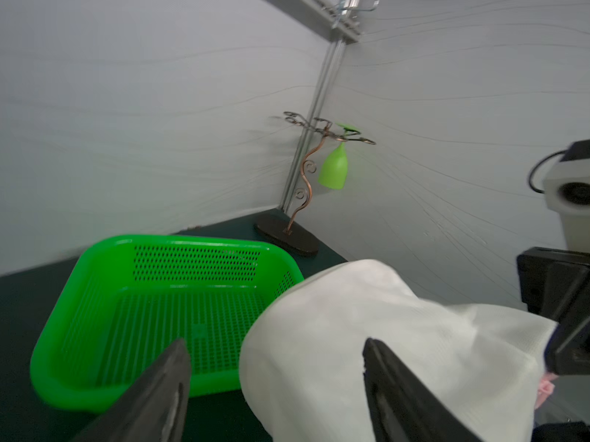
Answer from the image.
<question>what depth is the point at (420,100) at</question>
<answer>66.1 centimetres.</answer>
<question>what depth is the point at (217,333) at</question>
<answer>43.4 centimetres.</answer>
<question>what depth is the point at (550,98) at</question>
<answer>52.6 centimetres.</answer>
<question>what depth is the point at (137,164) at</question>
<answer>48.5 centimetres.</answer>
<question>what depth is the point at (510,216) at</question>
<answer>59.1 centimetres.</answer>
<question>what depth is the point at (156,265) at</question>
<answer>44.8 centimetres.</answer>
